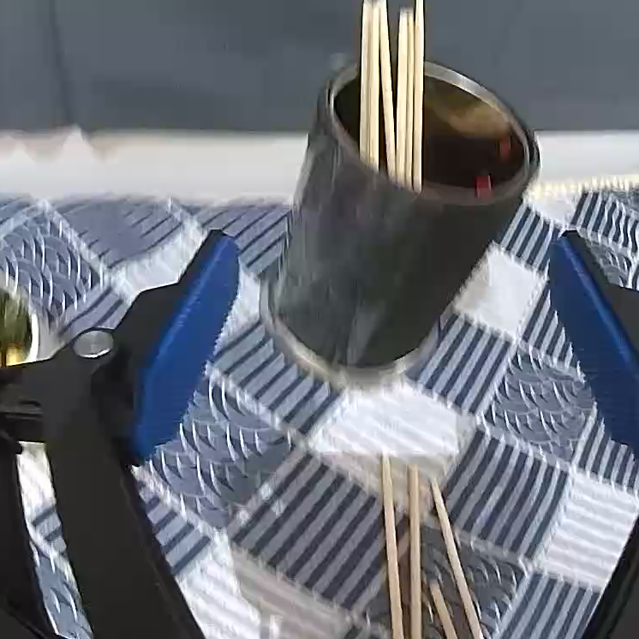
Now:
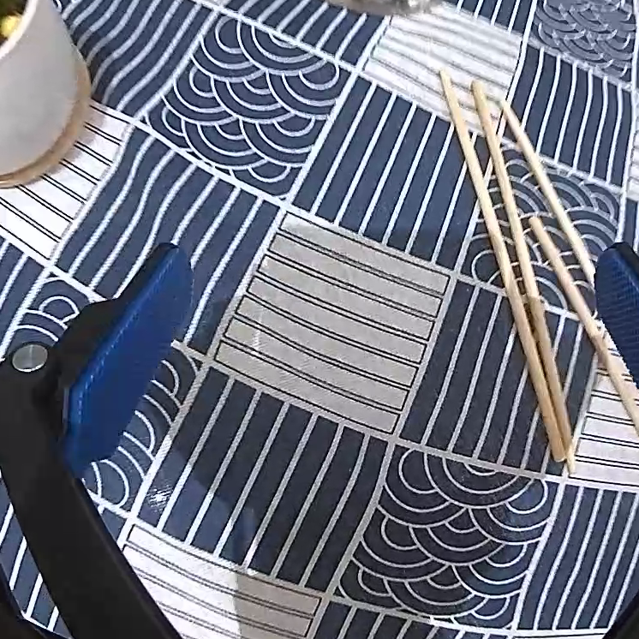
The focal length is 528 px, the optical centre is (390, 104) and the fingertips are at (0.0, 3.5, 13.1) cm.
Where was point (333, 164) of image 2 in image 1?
[266, 516]
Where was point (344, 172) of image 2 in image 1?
[276, 524]
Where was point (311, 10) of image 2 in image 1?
[282, 377]
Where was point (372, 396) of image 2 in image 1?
out of view
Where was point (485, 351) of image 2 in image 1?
out of view
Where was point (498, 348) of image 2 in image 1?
out of view
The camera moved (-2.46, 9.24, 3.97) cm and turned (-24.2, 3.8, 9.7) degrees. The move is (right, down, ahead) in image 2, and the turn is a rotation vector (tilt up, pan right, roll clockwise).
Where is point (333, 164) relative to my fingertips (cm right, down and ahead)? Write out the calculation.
Same point in image 1: (266, 516)
Lens distortion: too large to triangulate
Depth ~ 22.8 cm
Right of the camera = (x - centre x) * depth / focal length = (333 - 390) * 22.8 / 528 = -2.5 cm
Down from the camera = (y - centre y) * depth / focal length = (164 - 104) * 22.8 / 528 = 2.6 cm
From the fingertips = (right, down, depth) - fingertips = (-2.5, 2.6, 22.8) - (0.0, 3.5, 13.1) = (-2.5, -0.9, 9.7) cm
Would the fingertips close on that exact spot? no
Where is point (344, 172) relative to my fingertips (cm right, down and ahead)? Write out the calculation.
Same point in image 1: (276, 524)
Lens distortion: too large to triangulate
Depth ~ 22.7 cm
Right of the camera = (x - centre x) * depth / focal length = (344 - 390) * 22.7 / 528 = -2.0 cm
Down from the camera = (y - centre y) * depth / focal length = (172 - 104) * 22.7 / 528 = 2.9 cm
From the fingertips = (right, down, depth) - fingertips = (-2.0, 2.9, 22.7) - (0.0, 3.5, 13.1) = (-2.0, -0.6, 9.6) cm
Would the fingertips close on that exact spot? no
